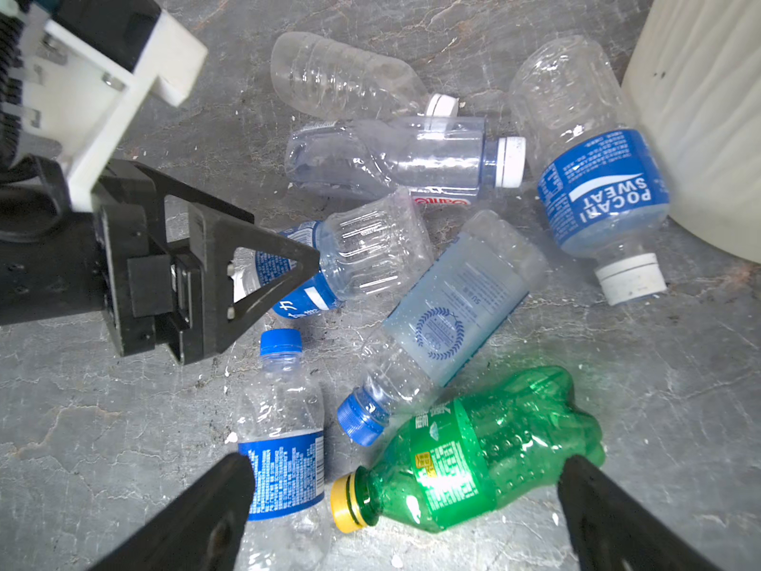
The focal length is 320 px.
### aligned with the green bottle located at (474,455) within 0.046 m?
no

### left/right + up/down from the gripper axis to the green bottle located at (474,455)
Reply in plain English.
In the gripper's own frame, pointing the fingers straight at the green bottle located at (474,455) calls for a shift of 3.8 cm right and 6.4 cm down.

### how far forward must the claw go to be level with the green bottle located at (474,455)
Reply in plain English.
The forward distance from the fingertips along the gripper's pointing direction to the green bottle located at (474,455) is 5.2 cm.

